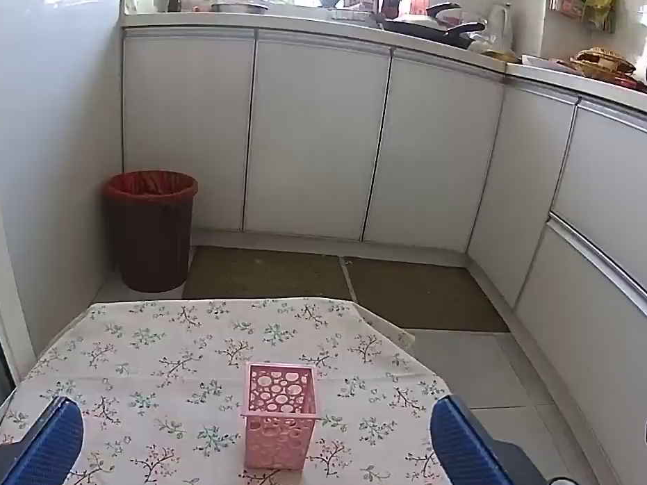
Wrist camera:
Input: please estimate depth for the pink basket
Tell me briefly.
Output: Roughly 0.424 metres from the viewpoint.
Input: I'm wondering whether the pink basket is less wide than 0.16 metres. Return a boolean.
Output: True
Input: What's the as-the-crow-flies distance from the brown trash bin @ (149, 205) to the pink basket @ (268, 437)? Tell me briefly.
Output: Roughly 0.793 metres.
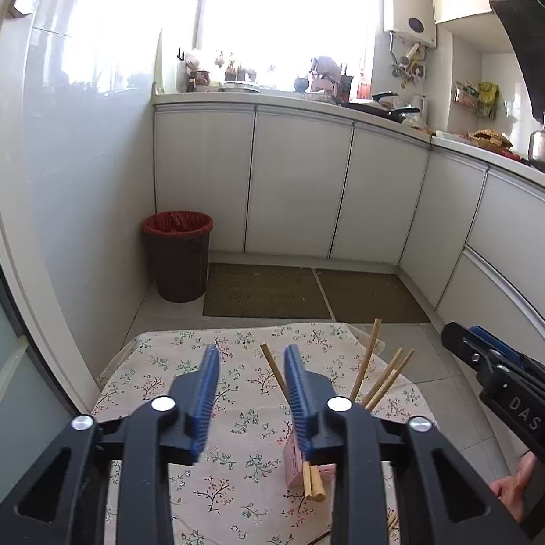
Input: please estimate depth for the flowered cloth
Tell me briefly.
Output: Roughly 0.260 metres from the viewpoint.
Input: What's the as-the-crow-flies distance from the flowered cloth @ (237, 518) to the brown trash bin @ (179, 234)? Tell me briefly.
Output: Roughly 0.792 metres.
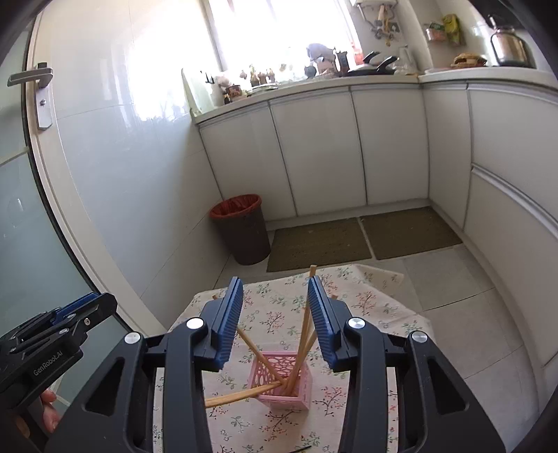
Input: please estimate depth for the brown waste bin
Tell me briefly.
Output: Roughly 0.951 metres from the viewpoint.
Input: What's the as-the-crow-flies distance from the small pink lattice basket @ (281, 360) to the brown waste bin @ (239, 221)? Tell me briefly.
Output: Roughly 0.731 metres.
